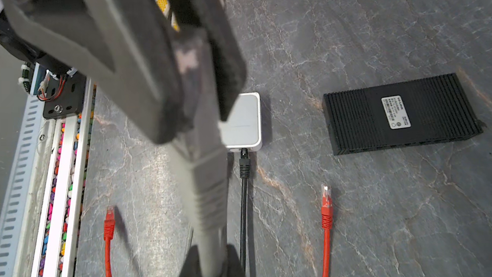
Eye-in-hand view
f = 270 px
If I poke the right side of the plug at (201, 175), as seen in the image, does it move closer to the black ribbed switch at (402, 113)?

no

Towing the black ribbed switch at (402, 113) and the plug at (201, 175) away from the lens together, is the plug at (201, 175) the trailing one?

yes

Is the black ribbed switch at (402, 113) farther from the right or left edge of the photo?

left

In 'the plug at (201, 175) is ___ the camera than the white switch at (245, 121)', which phrase, closer to or farther from, would make the sentence wrong?

farther from

